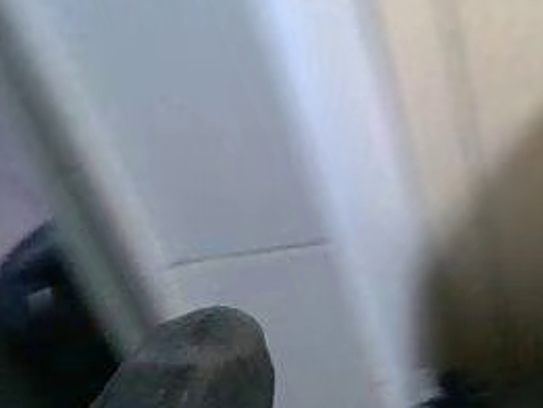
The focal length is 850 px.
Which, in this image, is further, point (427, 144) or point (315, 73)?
point (427, 144)

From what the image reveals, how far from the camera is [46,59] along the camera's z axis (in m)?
0.45

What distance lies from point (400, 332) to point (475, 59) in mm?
220

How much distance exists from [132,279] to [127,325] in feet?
0.12

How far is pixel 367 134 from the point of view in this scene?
600mm

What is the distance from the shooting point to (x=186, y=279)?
52.4 cm

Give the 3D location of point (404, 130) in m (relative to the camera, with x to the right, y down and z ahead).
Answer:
(0.112, -0.059, 0.695)

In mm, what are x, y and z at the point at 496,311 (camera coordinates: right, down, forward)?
(219, 106, 794)

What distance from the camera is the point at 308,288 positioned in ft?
1.70

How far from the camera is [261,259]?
20.02 inches

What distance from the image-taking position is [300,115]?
1.500ft

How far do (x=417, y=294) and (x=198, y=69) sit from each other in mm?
328

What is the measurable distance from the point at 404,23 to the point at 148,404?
605 millimetres

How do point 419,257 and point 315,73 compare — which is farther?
point 419,257

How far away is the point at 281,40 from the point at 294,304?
171mm

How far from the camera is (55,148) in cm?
47.4

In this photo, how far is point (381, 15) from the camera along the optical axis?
25.44 inches

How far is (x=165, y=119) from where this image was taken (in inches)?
18.29

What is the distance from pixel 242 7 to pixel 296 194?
111mm

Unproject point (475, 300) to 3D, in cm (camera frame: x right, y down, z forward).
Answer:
(19.8, 9.5, 79.0)
